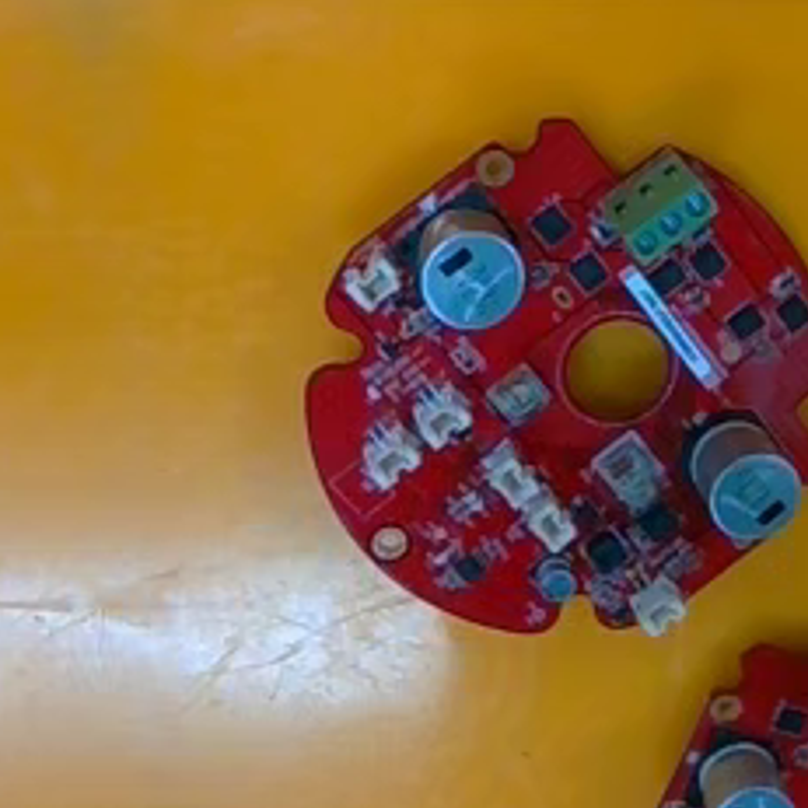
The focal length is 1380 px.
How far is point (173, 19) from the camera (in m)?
0.220
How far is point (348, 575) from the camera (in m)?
0.259
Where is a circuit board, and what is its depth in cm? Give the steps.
Pixel: (466, 473)
Edge pixels: (371, 559), (763, 215)
Size in the image = √((763 - 371)² + (559 - 215)²) = 522 px
Physical size ≈ 9.1 cm
Distance from the camera = focal length × physical size / size in the image = 1380 × 9.1 / 522 = 24.1 cm
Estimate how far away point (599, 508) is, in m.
0.244
